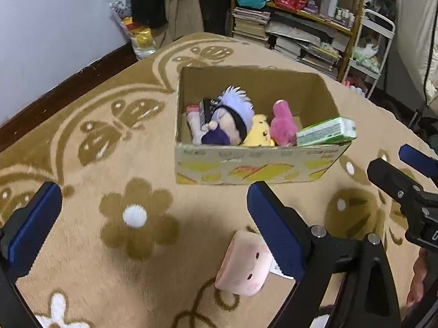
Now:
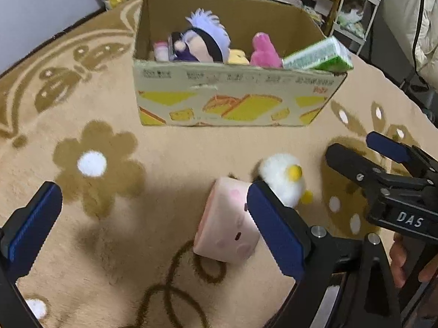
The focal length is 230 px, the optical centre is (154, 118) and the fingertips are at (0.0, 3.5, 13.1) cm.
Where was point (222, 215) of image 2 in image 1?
[239, 260]
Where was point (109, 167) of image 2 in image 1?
[149, 219]
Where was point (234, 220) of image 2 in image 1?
[248, 265]
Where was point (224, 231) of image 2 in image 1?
[239, 272]
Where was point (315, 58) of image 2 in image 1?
[323, 134]
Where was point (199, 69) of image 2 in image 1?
[228, 150]
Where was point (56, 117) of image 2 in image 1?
[100, 172]
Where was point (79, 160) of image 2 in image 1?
[124, 212]
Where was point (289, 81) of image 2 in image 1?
[301, 154]
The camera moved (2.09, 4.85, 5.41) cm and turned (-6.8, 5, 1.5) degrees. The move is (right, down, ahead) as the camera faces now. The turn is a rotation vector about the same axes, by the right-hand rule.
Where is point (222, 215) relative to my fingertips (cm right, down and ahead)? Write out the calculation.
In image 1: (239, 260)
Lens distortion: too large to triangulate
Depth by eye ≈ 17.2 cm
Right of the camera ≈ 5.6 cm
Down from the camera ≈ 8.0 cm
Offset = (right, down, depth) - fingertips = (5.6, 8.0, 17.2) - (0.0, 3.5, 13.1) = (5.6, 4.5, 4.1) cm
Between the fingers? no
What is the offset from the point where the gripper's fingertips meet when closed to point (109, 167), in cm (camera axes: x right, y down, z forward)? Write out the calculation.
In image 1: (149, 219)
Lens distortion: small
Corrected for the turn = (149, 219) rotated by (6.8, -5, -1.5) degrees = (132, 189)
Shift in x = 132 - 109 = 23 px
Pixels from centre = 132 - 154 = -22 px
Depth = (focal length · move right - pixels from centre · move ahead) / shift = (230 · 2.09 - (-22) · 5.41) / 23 = (480.7 - (-119.02)) / 23 = 599.72 / 23 = 26.1 cm
Right of the camera ≈ -5.3 cm
Down from the camera ≈ 5.7 cm
Offset = (right, down, depth) - fingertips = (-5.3, 5.7, 26.1) - (0.0, 3.5, 13.1) = (-5.3, 2.2, 13.0) cm
Between the fingers? no
